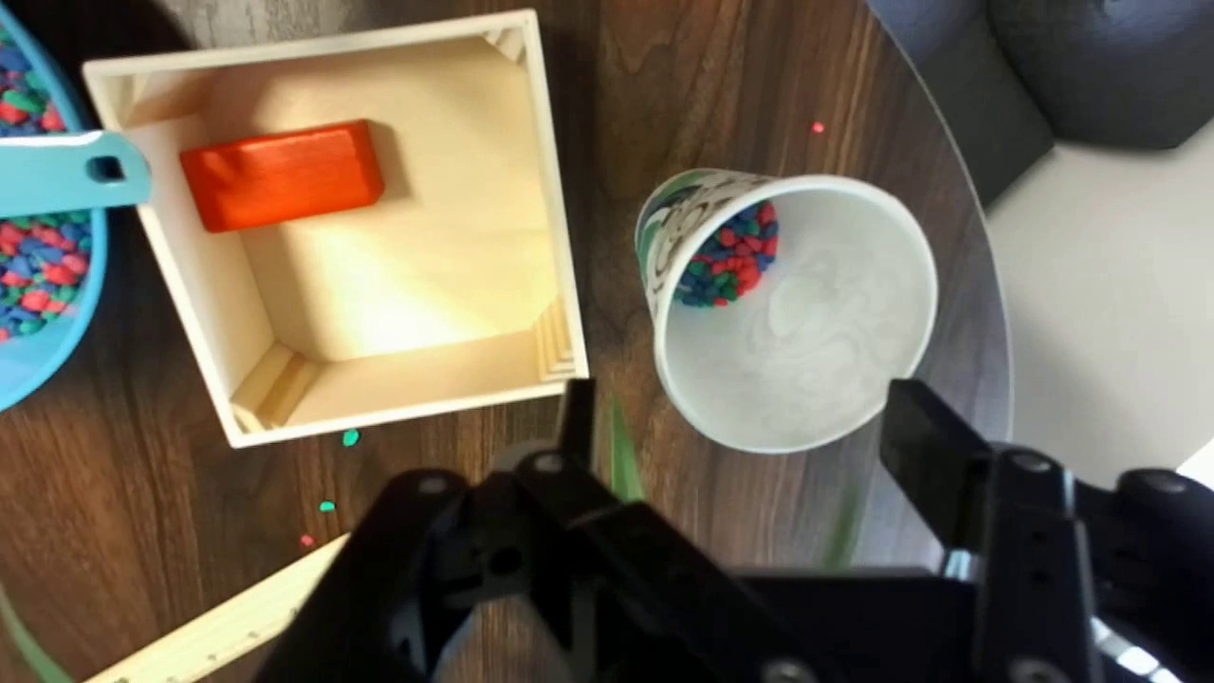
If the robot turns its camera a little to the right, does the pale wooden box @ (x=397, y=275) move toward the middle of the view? no
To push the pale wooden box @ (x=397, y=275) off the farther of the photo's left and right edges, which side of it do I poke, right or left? left
